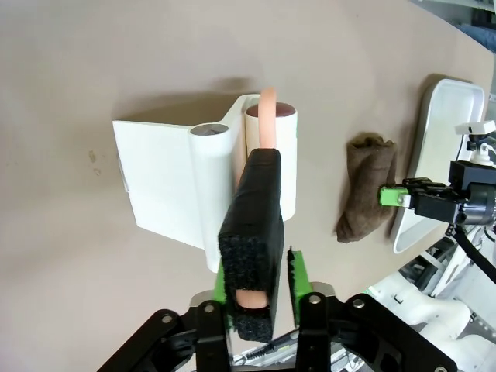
What's the camera depth reading for the surface at <196, 144> (centimetres)?
15.2
What's the camera depth reading for the surface at <54, 111> (centimetres)?
17.0
What's the camera depth reading for the surface at <12, 207> (centimetres)?
18.1
